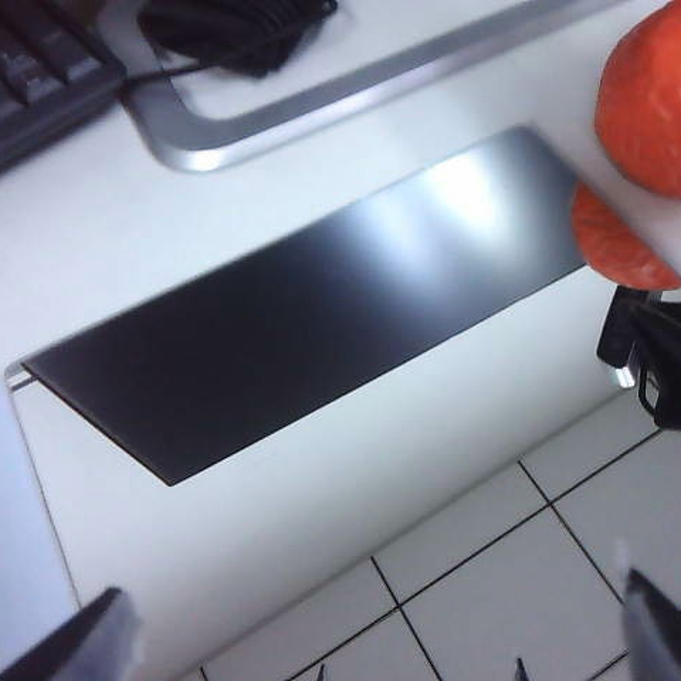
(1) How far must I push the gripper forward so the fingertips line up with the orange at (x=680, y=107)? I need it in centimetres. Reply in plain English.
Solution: For the fingertips to be even with the orange at (x=680, y=107), the arm must advance 16.3cm.
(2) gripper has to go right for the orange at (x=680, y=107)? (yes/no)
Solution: Yes.
